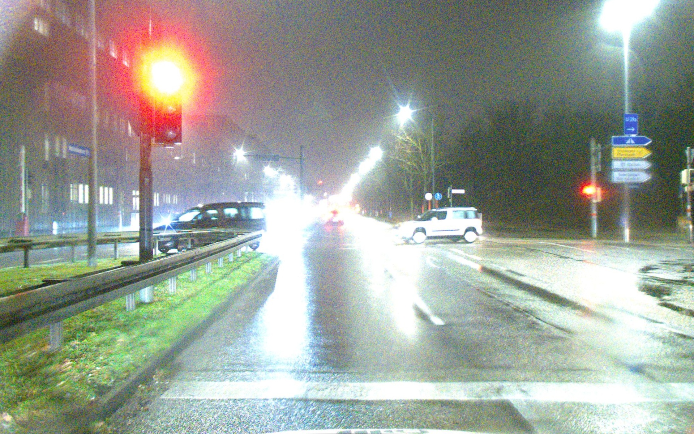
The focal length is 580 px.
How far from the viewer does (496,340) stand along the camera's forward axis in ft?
24.0

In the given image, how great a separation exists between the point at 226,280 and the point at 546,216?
146 feet

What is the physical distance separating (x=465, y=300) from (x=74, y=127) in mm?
51747

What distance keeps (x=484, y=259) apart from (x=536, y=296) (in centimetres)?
806

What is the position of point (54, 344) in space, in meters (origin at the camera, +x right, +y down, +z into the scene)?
(-2.91, 1.22, 5.71)

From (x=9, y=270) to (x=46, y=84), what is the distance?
41826mm

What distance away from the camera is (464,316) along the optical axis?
8.89m

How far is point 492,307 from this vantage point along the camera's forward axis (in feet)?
31.7

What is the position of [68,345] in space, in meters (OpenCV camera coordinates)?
(-2.70, 1.19, 5.53)

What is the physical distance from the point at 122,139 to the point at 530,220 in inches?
1759

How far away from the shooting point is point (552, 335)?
7607 mm

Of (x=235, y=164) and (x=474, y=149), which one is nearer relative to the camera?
(x=235, y=164)

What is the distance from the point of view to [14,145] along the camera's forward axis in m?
36.6

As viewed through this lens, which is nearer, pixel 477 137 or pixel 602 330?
pixel 602 330

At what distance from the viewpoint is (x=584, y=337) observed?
24.5 ft

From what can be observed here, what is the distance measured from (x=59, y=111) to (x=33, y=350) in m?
51.1

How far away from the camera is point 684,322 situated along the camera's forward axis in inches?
332

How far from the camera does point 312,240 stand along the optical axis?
1662 inches

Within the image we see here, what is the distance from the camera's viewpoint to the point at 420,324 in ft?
27.2

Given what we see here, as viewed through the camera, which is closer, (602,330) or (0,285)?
(602,330)

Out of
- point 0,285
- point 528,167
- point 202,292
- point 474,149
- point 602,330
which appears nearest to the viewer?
point 602,330

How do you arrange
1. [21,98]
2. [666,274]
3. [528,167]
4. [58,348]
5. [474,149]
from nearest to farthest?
1. [58,348]
2. [666,274]
3. [21,98]
4. [528,167]
5. [474,149]

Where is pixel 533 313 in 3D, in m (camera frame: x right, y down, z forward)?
(2.85, 1.49, 9.22)
